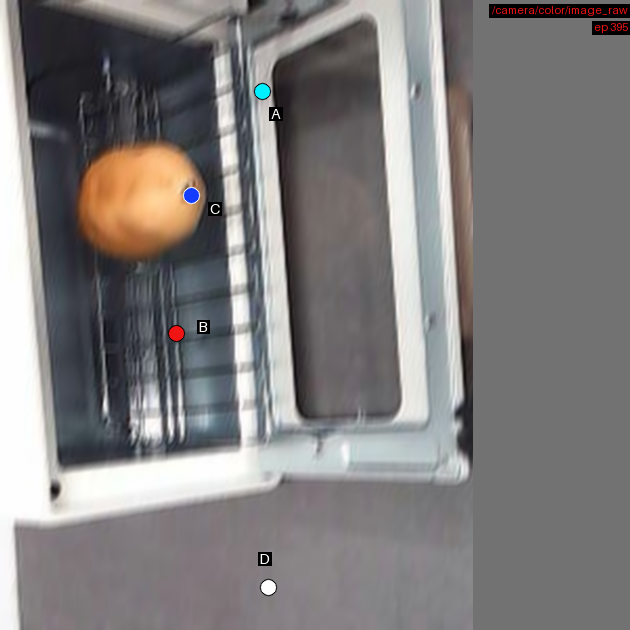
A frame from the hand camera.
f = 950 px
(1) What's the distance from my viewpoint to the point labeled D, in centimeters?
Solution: 65.5
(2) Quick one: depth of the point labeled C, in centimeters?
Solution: 55.7
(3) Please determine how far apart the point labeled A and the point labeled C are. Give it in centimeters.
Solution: 9.5
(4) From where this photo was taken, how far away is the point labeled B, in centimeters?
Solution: 66.1
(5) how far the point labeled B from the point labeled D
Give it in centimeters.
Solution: 19.0
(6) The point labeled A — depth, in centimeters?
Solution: 60.6
